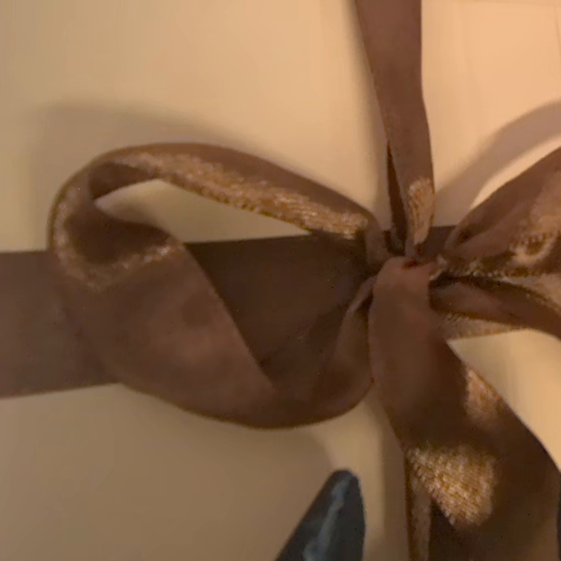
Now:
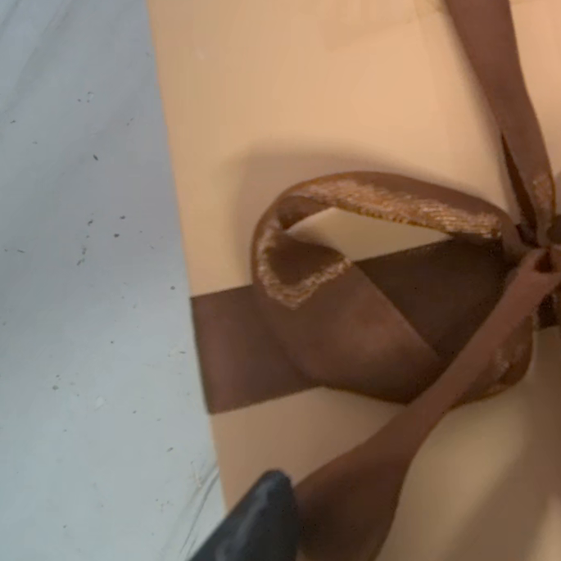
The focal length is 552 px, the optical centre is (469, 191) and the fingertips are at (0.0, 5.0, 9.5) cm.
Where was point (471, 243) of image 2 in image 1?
[330, 243]
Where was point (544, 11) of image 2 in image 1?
[455, 12]
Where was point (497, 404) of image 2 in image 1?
[328, 425]
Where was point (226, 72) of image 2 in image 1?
out of view
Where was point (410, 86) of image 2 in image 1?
[293, 59]
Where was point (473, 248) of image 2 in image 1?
[332, 249]
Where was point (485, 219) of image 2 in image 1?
[349, 219]
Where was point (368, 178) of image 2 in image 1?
[217, 155]
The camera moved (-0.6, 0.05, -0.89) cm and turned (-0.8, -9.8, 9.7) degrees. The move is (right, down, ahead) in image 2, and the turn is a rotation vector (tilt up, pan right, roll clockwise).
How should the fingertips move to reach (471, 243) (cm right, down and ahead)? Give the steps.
Same point in image 1: (330, 243)
Lens distortion: small
With the camera's turn undone = (330, 243) rotated by (0.8, 9.8, -9.7) degrees = (437, 248)
Shift in x = 437 − 471 = -34 px
Pixels from centre = 437 − 469 = -32 px
Depth = (focal length × move right − pixels from centre × move ahead) ÷ shift = (552 × (-0.6) − (-32) × (-0.89)) ÷ (-34) = (-331.2 − 28.48) ÷ (-34) = -359.68 ÷ (-34) = 10.6 cm
Right of the camera = (x − centre x) × depth ÷ focal length = (471 − 469) × 10.6 ÷ 552 = 0.0 cm
Down from the camera = (y − centre y) × depth ÷ focal length = (243 − 191) × 10.6 ÷ 552 = 1.0 cm
Offset = (right, down, depth) − fingertips = (0.0, 1.0, 10.6) − (0.0, 5.0, 9.5) = (0.0, -4.0, 1.1) cm
Is that point where the fingertips would close? no
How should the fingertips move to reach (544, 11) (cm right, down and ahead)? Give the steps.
Same point in image 1: (455, 12)
Lens distortion: small, but non-square pixels can throw off triangulation
Estimated depth ≈ 12.5 cm
Right of the camera ≈ 1.7 cm
Down from the camera ≈ -3.8 cm
Offset = (right, down, depth) − fingertips = (1.7, -3.8, 12.5) − (0.0, 5.0, 9.5) = (1.7, -8.8, 3.0) cm
Is that point where the fingertips would close? no
